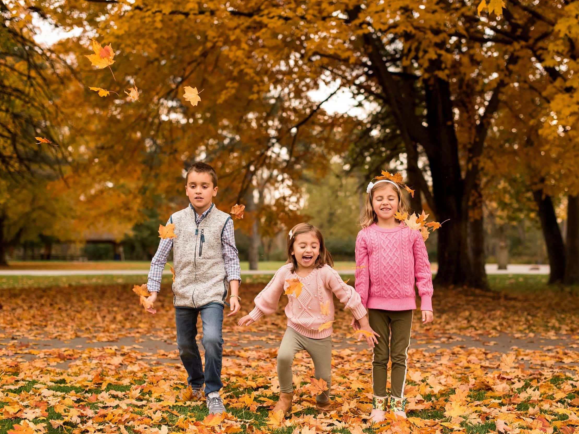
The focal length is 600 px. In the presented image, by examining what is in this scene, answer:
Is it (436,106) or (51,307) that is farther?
(436,106)

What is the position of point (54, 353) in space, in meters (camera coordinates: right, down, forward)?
(-2.54, 1.48, 6.61)

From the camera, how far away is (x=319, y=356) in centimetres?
410

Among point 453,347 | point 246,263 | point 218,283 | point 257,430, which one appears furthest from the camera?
point 246,263

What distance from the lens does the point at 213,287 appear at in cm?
429

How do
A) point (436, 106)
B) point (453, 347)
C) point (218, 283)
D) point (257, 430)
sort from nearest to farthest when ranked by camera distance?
point (257, 430) < point (218, 283) < point (453, 347) < point (436, 106)

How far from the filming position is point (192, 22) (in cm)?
1177

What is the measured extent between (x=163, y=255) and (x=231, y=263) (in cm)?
50

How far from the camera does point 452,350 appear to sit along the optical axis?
719 cm

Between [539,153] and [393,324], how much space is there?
1339 cm

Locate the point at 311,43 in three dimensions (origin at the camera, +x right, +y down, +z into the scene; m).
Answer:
(0.38, -2.95, 10.21)

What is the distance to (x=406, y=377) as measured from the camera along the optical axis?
5.50 m

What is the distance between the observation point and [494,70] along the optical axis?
503 inches

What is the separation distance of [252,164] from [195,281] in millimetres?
10528

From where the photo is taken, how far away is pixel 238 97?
581 inches

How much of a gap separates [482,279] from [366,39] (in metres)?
6.97

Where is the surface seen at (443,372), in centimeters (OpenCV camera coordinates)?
(146, 148, 571)

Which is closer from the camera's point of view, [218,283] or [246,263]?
[218,283]

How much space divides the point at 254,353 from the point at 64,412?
3158mm

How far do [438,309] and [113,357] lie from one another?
7.34 meters

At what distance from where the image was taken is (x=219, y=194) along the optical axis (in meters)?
16.8

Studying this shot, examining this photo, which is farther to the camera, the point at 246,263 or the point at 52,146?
the point at 246,263

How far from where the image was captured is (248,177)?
16217mm
